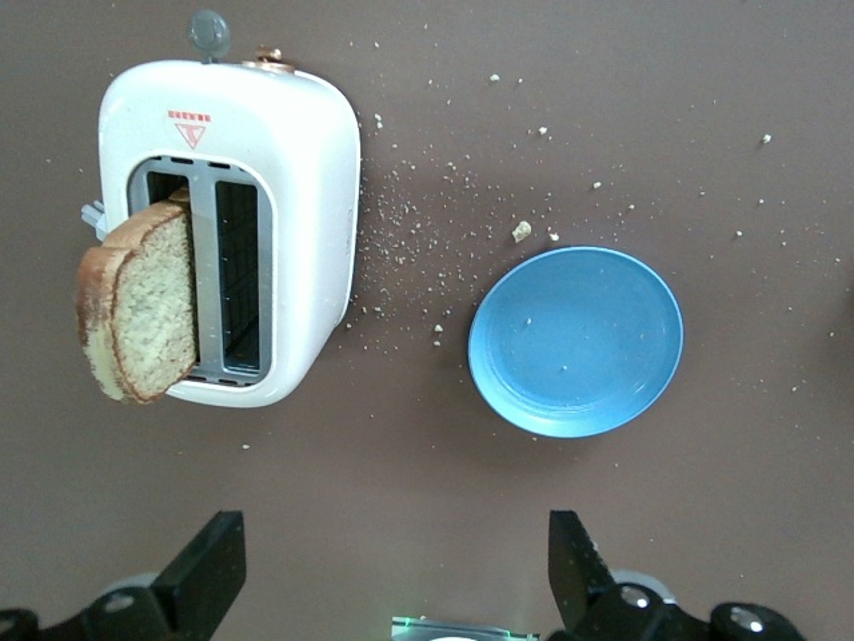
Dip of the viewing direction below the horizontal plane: 67 degrees
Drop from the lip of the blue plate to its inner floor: 1.8 centimeters
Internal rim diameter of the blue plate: 18.5 centimeters
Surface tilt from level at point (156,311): 86 degrees
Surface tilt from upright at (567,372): 88 degrees
